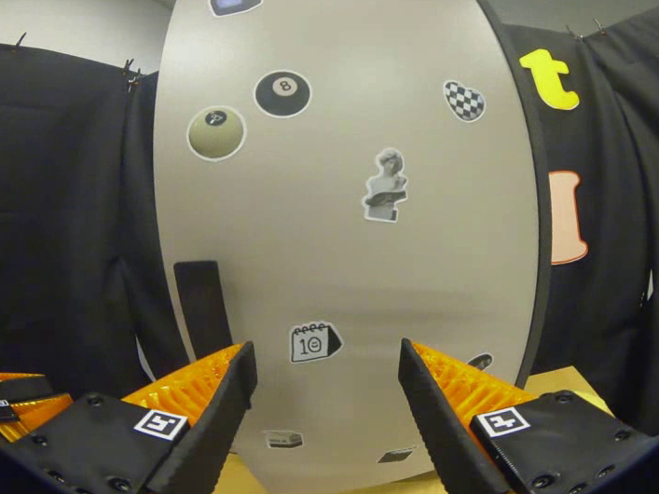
Along the camera's viewing axis, the surface at (391, 188) is 22 cm out.
In the real scene, the surface at (423, 88) and the surface at (271, 274) are separated by 22 cm, point to point.
The distance between the lens and the surface at (328, 281) is 23 cm.
The camera sees the surface at (220, 184) at a depth of 21 cm.
The surface at (275, 181) sits 22 cm from the camera.
The distance separating the surface at (401, 220) and the surface at (275, 181) is roughly 10 cm.
